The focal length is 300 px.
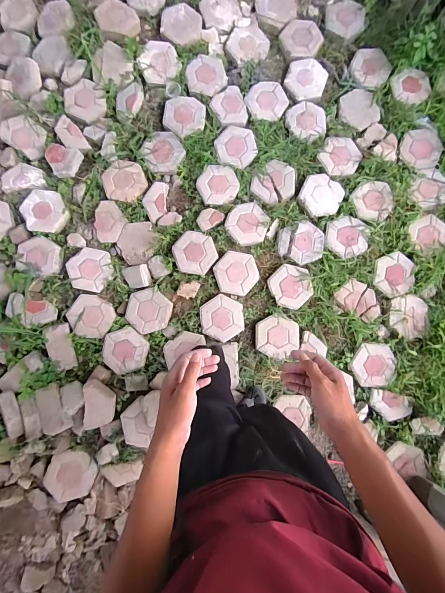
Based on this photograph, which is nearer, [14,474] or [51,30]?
[14,474]

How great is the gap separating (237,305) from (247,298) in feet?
0.247

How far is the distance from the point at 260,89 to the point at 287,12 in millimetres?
416

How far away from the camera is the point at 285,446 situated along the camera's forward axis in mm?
599

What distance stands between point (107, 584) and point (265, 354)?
1090mm

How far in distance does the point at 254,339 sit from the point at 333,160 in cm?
94.9

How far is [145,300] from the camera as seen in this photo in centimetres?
139.9

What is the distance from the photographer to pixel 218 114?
1481 millimetres

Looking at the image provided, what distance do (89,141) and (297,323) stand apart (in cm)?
134.4

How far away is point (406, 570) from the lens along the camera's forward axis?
1.151ft

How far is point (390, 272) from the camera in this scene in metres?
1.388

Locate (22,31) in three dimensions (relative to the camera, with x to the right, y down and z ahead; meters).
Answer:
(-1.059, -1.402, 1.578)

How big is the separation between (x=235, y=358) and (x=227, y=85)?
1.352 m

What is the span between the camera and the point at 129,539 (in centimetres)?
35.0

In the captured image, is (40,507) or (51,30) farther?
(51,30)

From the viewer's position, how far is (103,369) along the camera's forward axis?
1383mm

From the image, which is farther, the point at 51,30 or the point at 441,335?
the point at 51,30

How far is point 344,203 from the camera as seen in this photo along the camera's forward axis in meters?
1.433

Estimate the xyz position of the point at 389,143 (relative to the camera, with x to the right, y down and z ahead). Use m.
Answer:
(0.808, -0.737, 1.440)

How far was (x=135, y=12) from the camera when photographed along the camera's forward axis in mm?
1492

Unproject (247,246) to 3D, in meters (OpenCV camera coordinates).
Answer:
(0.120, -0.239, 1.432)
